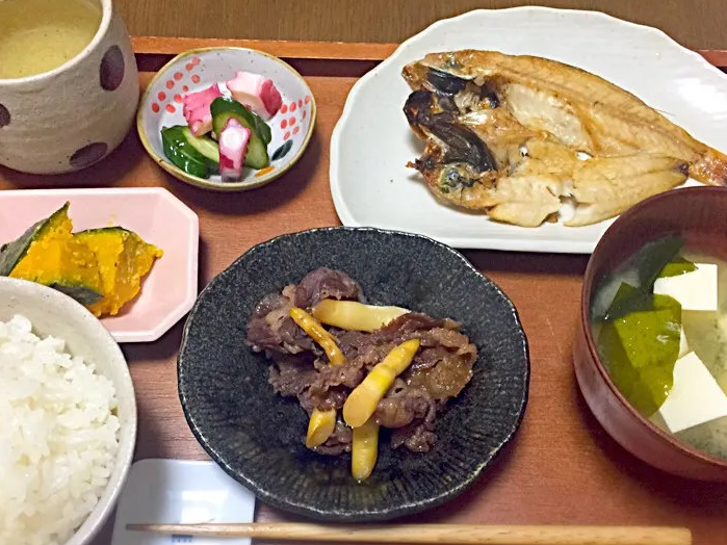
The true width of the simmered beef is 94 mm.
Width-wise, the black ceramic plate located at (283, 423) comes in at 146 mm.
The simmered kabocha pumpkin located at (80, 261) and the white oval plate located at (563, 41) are 287 mm apart.
